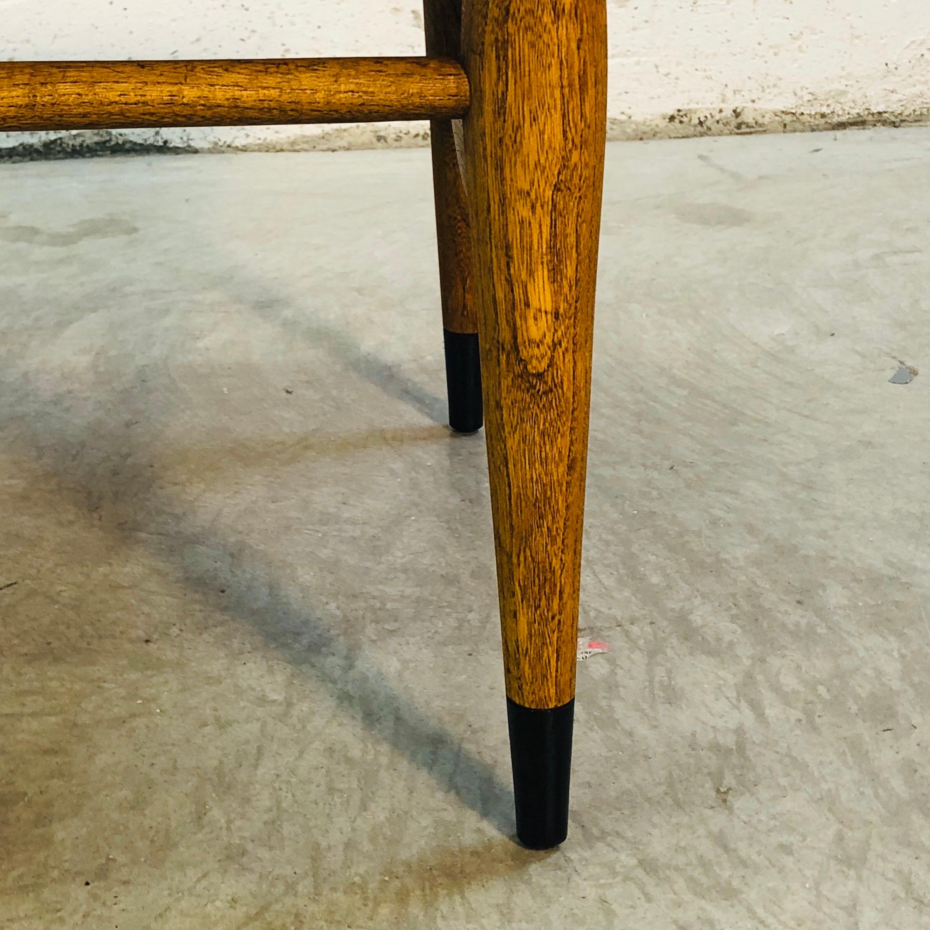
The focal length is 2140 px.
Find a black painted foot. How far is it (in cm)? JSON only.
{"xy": [541, 772], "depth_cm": 80.8}
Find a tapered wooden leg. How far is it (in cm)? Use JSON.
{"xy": [536, 282], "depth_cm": 76.4}
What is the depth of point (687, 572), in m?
1.00
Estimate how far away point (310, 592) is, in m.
0.99
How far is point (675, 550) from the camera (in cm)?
102.7
